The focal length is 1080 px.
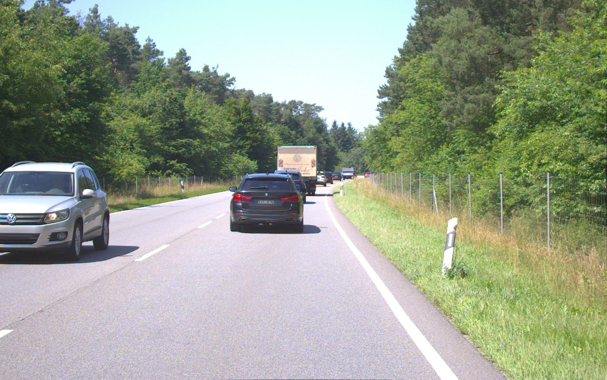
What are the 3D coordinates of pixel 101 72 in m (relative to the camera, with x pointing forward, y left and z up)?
(57.39, 10.56, 5.98)

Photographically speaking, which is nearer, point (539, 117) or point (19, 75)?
point (539, 117)

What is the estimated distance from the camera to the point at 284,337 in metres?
9.95

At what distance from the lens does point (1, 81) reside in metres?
40.5

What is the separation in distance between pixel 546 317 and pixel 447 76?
4750cm

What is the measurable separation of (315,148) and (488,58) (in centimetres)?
1662

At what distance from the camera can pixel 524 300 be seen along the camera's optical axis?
12043mm

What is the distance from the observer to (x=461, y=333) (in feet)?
34.0

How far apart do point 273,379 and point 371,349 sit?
1.67 metres

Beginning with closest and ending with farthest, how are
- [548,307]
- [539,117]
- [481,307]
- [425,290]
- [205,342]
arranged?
[205,342] < [481,307] < [548,307] < [425,290] < [539,117]

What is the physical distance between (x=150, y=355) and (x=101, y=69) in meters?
50.8

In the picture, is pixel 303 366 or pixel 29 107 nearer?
pixel 303 366

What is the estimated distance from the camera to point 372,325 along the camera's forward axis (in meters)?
10.9

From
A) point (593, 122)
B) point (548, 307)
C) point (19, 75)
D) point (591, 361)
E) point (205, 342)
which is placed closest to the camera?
point (591, 361)

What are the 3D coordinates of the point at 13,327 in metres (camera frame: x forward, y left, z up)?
(10.42, 2.77, -1.35)

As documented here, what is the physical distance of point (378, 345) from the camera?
9.59m

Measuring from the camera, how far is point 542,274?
15.8m

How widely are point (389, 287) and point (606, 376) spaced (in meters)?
7.00

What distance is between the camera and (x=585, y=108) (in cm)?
2856

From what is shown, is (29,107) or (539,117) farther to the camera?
(29,107)

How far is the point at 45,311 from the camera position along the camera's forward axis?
11.6m

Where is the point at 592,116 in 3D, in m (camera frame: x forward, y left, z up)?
(29.64, -7.98, 1.89)

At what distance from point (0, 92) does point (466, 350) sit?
34486 mm
